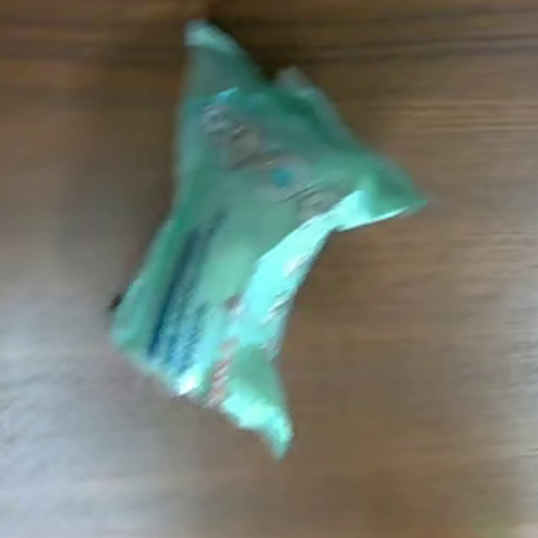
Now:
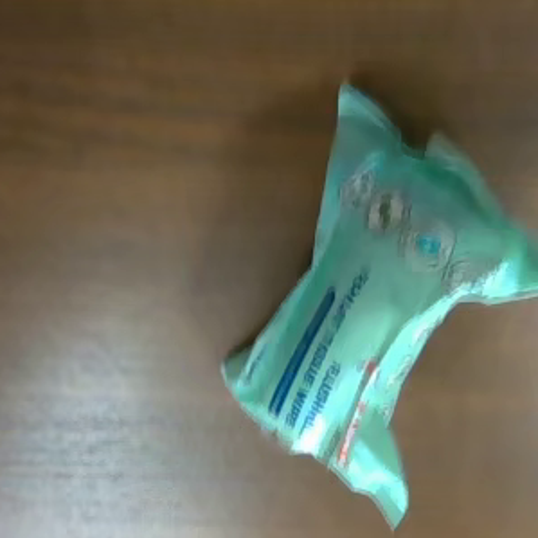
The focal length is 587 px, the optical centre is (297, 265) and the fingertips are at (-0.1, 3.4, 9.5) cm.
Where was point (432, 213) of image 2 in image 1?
[286, 147]
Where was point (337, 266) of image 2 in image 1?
[198, 207]
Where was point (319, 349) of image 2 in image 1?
[186, 291]
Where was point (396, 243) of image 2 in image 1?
[252, 179]
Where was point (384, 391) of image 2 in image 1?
[259, 325]
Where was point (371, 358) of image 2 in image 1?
[233, 296]
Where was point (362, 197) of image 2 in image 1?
[216, 134]
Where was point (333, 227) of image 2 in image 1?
[195, 167]
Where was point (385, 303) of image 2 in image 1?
[244, 239]
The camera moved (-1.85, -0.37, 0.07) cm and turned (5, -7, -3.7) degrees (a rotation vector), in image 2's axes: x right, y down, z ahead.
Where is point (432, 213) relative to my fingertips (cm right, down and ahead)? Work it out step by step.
In image 1: (286, 147)
Lens distortion: small
With the camera's turn undone = (286, 147) rotated by (-5, 7, 3.7) degrees = (364, 201)
Parallax in x = 364 - 432 = -68 px
Pixels from centre = 364 - 297 = 67 px
Depth = (focal length * move right - pixels from centre * move ahead) / parallax = (587 * (-1.85) - 67 * 0.07) / (-68) = (-1085.95 - 4.69) / (-68) = -1090.64 / (-68) = 16.0 cm
Right of the camera = (x - centre x) * depth / focal length = (432 - 297) * 16.0 / 587 = 3.7 cm
Down from the camera = (y - centre y) * depth / focal length = (213 - 265) * 16.0 / 587 = -1.4 cm
Offset = (right, down, depth) - fingertips = (3.7, -1.4, 16.0) - (-0.1, 3.4, 9.5) = (3.8, -4.8, 6.5) cm
Between the fingers? no
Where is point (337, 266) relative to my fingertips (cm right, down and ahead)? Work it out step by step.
In image 1: (198, 207)
Lens distortion: small
With the camera's turn undone = (198, 207) rotated by (-5, 7, 3.7) degrees = (273, 255)
Parallax in x = 273 - 337 = -64 px
Pixels from centre = 273 - 297 = -24 px
Depth = (focal length * move right - pixels from centre * move ahead) / parallax = (587 * (-1.85) - (-24) * 0.07) / (-64) = (-1085.95 - (-1.68)) / (-64) = -1084.27 / (-64) = 16.9 cm
Right of the camera = (x - centre x) * depth / focal length = (337 - 297) * 16.9 / 587 = 1.2 cm
Down from the camera = (y - centre y) * depth / focal length = (266 - 265) * 16.9 / 587 = 0.0 cm
Offset = (right, down, depth) - fingertips = (1.2, 0.0, 16.9) - (-0.1, 3.4, 9.5) = (1.3, -3.4, 7.4) cm
Between the fingers? no
